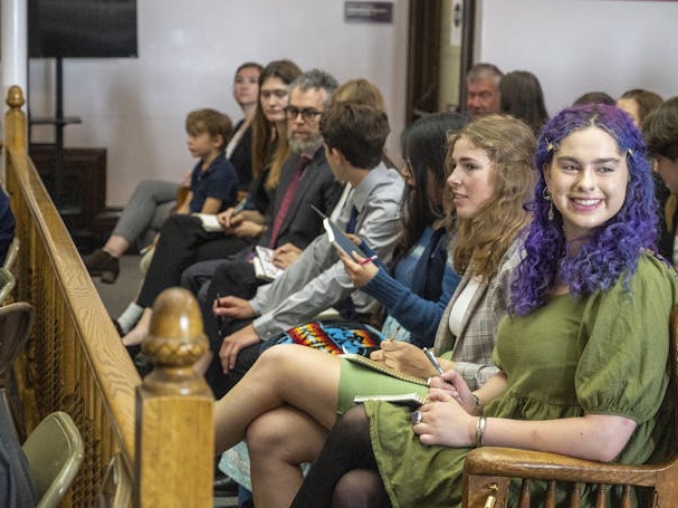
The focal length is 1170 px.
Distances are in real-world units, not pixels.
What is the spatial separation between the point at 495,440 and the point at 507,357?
197mm

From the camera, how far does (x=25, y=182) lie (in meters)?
4.34

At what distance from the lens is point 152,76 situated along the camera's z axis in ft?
24.2

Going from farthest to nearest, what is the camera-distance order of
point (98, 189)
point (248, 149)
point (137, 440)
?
point (98, 189) → point (248, 149) → point (137, 440)

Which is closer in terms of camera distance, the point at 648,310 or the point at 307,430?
the point at 648,310

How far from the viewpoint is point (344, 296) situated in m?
3.57

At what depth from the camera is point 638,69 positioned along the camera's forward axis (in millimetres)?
6380

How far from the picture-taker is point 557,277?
7.18 feet

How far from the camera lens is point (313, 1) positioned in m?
7.40

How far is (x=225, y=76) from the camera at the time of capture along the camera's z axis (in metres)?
7.41

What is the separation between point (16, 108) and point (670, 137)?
3.35 m

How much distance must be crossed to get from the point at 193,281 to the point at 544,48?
2.72 metres

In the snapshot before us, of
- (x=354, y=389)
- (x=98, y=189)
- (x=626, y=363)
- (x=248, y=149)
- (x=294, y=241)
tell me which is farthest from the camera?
(x=98, y=189)

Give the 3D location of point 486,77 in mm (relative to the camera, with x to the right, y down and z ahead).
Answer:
(716, -858, 5707)

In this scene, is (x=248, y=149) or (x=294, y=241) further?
(x=248, y=149)

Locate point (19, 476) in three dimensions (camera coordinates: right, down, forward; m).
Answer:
(-0.55, 0.38, 2.02)

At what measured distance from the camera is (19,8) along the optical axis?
6181mm

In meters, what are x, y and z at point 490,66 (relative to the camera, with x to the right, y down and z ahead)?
(0.75, -0.92, 5.77)

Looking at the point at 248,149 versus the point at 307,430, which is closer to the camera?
the point at 307,430

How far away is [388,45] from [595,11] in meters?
1.55

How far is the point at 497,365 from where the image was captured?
2375mm

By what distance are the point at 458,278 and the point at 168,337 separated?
1799 millimetres

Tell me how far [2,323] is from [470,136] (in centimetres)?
123
